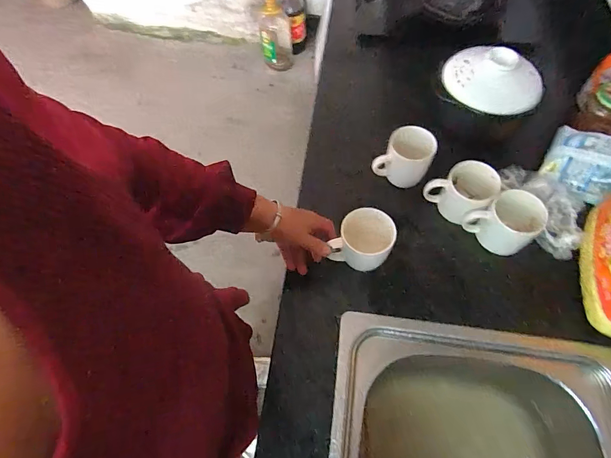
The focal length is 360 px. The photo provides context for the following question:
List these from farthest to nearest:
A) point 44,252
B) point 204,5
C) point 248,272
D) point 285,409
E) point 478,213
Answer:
point 204,5 > point 248,272 > point 478,213 > point 285,409 > point 44,252

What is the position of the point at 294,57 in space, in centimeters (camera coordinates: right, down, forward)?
(-6.0, -92.5, 194.1)

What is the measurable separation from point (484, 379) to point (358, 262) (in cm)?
29.9

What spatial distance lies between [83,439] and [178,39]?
2.322m

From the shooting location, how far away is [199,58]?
6.404 feet

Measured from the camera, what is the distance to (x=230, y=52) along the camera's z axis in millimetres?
1999

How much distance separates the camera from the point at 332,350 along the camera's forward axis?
0.528 meters

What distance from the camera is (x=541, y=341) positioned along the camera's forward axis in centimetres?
51.2

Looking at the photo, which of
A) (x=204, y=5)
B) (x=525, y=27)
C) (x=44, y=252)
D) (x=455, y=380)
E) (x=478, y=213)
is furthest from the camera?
(x=204, y=5)

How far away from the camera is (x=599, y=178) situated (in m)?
0.573

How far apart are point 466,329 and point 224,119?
1600mm

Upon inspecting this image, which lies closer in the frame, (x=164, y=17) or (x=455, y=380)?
(x=455, y=380)

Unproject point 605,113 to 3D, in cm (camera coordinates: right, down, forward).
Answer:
(50.8, -19.5, 60.7)

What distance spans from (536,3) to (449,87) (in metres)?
0.372

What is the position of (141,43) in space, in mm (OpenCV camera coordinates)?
(-936, -1055, 2045)

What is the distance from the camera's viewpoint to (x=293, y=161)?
5.348ft

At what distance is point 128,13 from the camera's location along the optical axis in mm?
1994

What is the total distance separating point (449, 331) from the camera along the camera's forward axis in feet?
1.716

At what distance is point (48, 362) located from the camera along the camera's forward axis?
6.66 inches

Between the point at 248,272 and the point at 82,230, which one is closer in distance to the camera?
the point at 82,230

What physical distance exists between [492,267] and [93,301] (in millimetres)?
558

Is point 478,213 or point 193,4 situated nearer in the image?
point 478,213

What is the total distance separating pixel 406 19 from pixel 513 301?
0.726 meters
